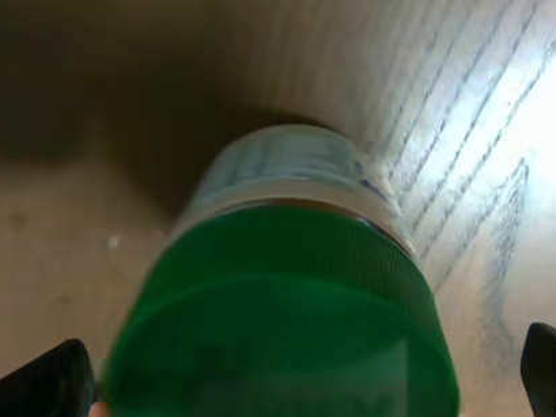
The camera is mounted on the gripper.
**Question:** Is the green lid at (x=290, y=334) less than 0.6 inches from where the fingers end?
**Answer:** nope

